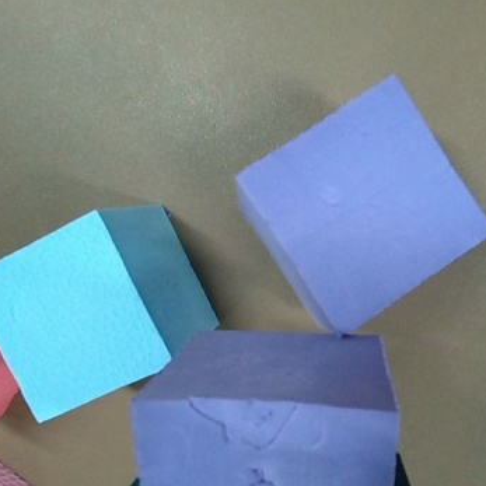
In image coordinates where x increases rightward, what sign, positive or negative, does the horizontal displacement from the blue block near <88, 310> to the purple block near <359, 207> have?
positive

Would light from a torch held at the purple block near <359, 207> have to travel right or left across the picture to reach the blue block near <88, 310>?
left

